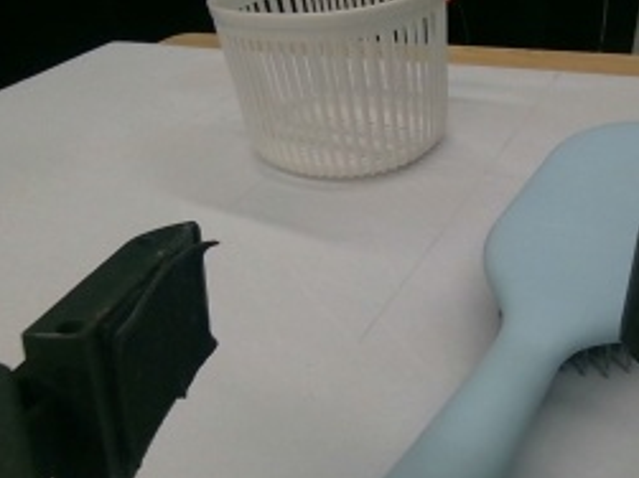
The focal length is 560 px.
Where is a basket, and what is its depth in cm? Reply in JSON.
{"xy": [332, 31], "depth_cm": 25.4}
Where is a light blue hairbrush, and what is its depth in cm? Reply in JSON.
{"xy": [635, 171], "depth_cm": 20.5}
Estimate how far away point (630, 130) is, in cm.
22.4
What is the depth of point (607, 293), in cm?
17.1
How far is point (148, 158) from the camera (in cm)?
37.1
